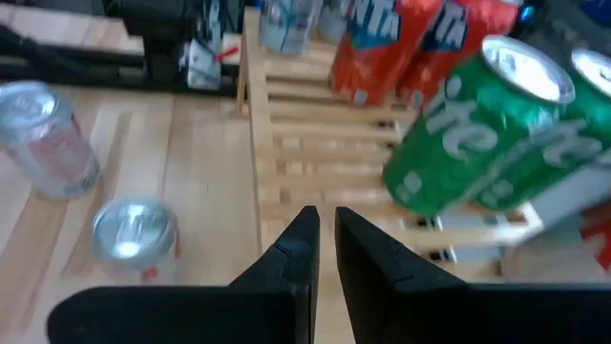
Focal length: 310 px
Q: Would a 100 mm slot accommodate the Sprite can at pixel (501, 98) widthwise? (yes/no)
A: Yes.
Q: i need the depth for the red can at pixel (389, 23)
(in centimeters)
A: 23.5 cm.
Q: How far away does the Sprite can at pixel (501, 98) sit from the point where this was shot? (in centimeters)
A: 15.8 cm.
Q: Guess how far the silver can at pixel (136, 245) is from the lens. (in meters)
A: 0.229 m.
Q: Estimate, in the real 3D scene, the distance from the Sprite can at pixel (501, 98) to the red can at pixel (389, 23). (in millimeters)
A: 113 mm.
